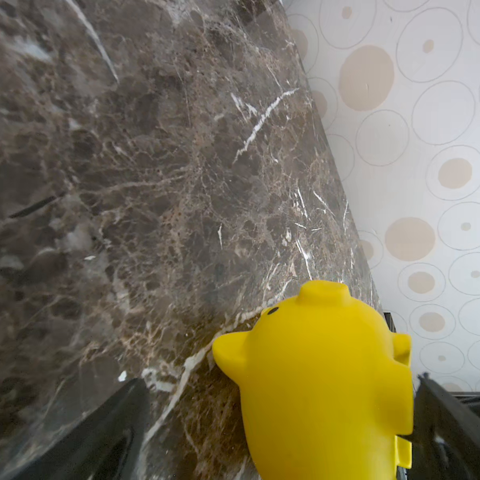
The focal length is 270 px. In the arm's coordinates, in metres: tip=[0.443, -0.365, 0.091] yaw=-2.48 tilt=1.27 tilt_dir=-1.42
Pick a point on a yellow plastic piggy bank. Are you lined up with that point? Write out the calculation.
Yellow plastic piggy bank: pixel (318, 367)
Spot straight below the gripper: (151, 395)
Error right in the image ≈ 0.034 m
Error up in the image ≈ 0.010 m
Image right, in the arm's axes = (cos(yaw), sin(yaw)) = (cos(-2.48), sin(-2.48)) = (-0.789, -0.614)
Image up, in the arm's axes = (-sin(yaw), cos(yaw)) = (0.614, -0.789)
Move = error right × image right + error up × image up = 0.034 × (-0.789, -0.614) + 0.010 × (0.614, -0.789) = (-0.021, -0.029) m
Target = tip + move = (0.443, -0.365) + (-0.021, -0.029) = (0.422, -0.394) m
Length of the move = √((-0.021)² + (-0.029)²) = 0.036 m
Lined up (within 0.02 m)? 0.036 ≥ 0.02, so no
